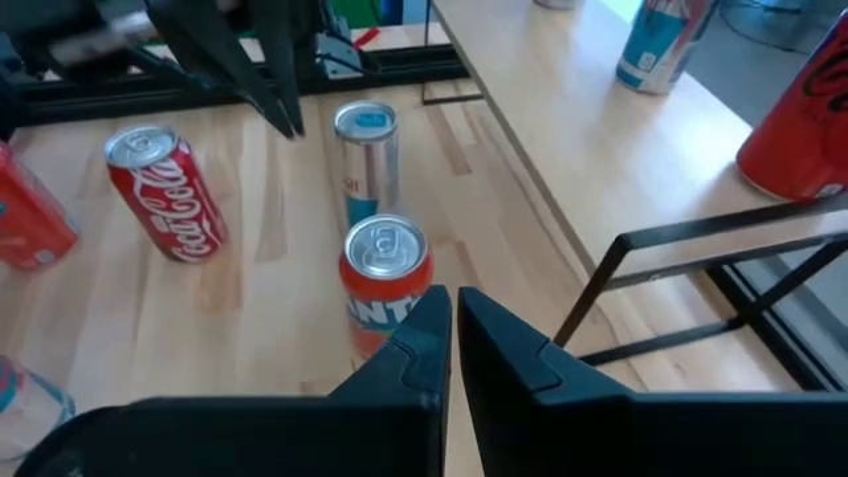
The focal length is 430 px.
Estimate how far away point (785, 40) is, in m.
2.513
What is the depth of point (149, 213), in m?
0.357
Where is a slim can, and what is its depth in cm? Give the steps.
Pixel: (365, 158)
Opposite edges: (338, 166), (398, 161)
Size in pixels = sqrt((398 - 338)^2 + (166 - 161)^2) = 60 px
Real size: about 5.1 cm
Depth = focal length * real size / size in pixels = 430 * 5.1 / 60 = 36.5 cm
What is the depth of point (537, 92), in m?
0.368
